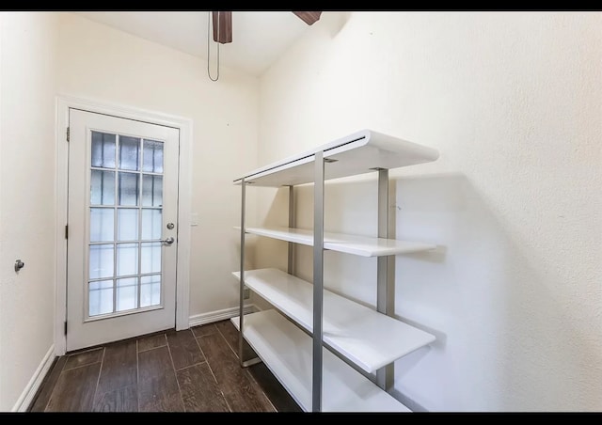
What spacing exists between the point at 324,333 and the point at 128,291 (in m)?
1.97

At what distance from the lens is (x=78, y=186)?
1895mm

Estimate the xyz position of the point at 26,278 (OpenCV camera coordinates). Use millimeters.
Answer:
(-1584, 383, 1362)

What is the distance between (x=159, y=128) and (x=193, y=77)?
0.62 meters

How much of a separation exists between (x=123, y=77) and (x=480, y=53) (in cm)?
255

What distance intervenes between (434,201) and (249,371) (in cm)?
168

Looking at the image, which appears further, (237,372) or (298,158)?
(237,372)

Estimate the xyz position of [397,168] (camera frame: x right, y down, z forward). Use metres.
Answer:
(0.51, -0.23, 1.25)

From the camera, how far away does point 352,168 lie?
127 cm

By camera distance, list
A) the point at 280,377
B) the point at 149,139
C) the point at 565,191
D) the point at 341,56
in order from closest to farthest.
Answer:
the point at 565,191
the point at 280,377
the point at 341,56
the point at 149,139

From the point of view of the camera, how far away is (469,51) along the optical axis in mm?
986

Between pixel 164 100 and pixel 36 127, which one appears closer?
pixel 36 127

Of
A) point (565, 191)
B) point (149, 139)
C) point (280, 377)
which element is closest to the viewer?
point (565, 191)

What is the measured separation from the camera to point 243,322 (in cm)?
183

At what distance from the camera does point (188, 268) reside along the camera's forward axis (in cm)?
231

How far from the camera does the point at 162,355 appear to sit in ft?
6.18

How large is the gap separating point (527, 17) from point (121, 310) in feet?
10.2

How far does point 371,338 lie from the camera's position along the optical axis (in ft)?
3.32

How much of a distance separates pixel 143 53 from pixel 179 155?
36.2 inches

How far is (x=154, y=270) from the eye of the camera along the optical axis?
86.7 inches

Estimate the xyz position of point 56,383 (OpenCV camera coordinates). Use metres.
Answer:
(-1.61, 1.13, 1.56)

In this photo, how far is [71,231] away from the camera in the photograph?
189cm

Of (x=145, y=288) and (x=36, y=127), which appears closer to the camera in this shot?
(x=36, y=127)
